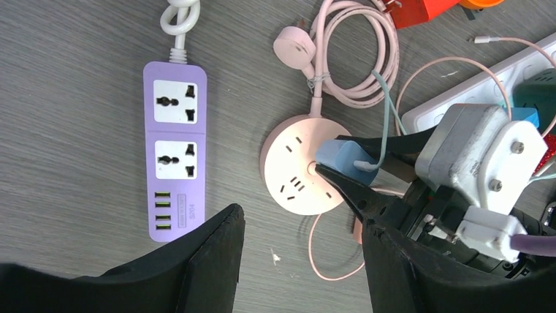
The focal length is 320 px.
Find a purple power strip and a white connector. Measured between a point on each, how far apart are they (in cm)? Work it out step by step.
Purple power strip: pixel (174, 82), depth ≈ 25.6 cm
White connector: pixel (486, 229), depth ≈ 12.4 cm
Gap in the image plane ≈ 20.5 cm
Depth gap = 25.6 - 12.4 = 13.2 cm
Total distance = √(gap in the image plane² + depth gap²) = √(20.5² + 13.2²) = 24.4 cm
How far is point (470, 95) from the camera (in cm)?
34.8
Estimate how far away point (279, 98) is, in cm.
31.6
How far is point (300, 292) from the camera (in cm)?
38.9
